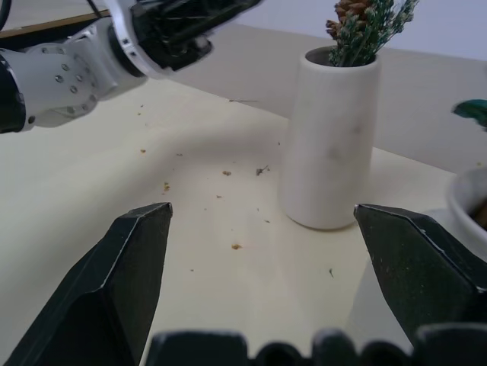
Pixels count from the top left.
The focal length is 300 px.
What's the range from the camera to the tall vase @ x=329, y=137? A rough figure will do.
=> 21 centimetres
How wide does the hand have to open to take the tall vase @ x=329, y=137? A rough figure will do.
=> 7 centimetres
